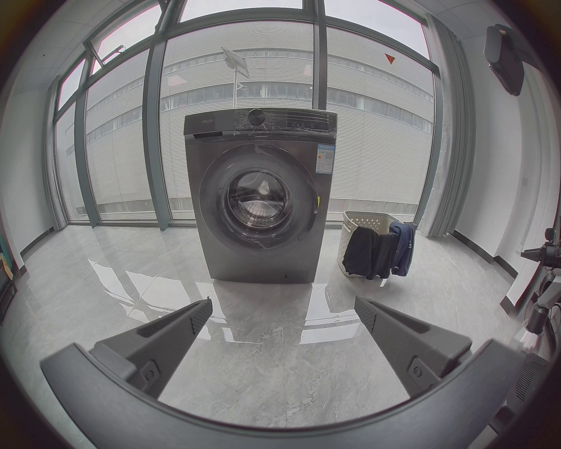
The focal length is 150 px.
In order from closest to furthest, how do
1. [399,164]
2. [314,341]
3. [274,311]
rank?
[314,341] → [274,311] → [399,164]

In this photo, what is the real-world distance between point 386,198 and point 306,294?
1.395m

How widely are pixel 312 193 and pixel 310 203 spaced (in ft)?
0.129

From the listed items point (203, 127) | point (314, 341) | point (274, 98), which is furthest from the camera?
point (274, 98)

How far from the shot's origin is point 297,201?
0.603 m

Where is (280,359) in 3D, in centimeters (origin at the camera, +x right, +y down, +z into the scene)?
(0.3, 51.1, 45.9)

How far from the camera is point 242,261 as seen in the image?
73.7 centimetres

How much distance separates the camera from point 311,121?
18.48 inches

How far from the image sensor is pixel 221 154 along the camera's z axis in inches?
20.37

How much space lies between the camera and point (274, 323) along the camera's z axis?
1.981 feet

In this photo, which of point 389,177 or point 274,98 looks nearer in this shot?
point 274,98

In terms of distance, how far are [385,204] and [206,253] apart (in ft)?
5.802

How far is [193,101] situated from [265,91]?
625mm

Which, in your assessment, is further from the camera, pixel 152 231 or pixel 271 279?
pixel 152 231

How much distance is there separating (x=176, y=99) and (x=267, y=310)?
69.79 inches

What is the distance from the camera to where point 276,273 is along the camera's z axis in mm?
773

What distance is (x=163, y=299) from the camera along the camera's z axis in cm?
64.3

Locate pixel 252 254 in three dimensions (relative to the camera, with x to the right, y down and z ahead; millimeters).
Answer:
(-130, 146, 716)

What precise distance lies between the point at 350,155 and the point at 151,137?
1823mm

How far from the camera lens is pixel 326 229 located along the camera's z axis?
1.466 m

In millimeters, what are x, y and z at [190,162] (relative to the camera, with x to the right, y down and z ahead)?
(-360, -249, 530)

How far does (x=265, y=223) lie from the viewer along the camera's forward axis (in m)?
0.664

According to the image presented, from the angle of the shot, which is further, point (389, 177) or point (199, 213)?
point (389, 177)
